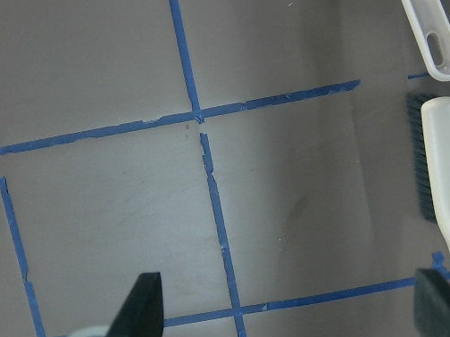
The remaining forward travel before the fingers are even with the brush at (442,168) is 0.25 m.
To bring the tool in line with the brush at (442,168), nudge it right.
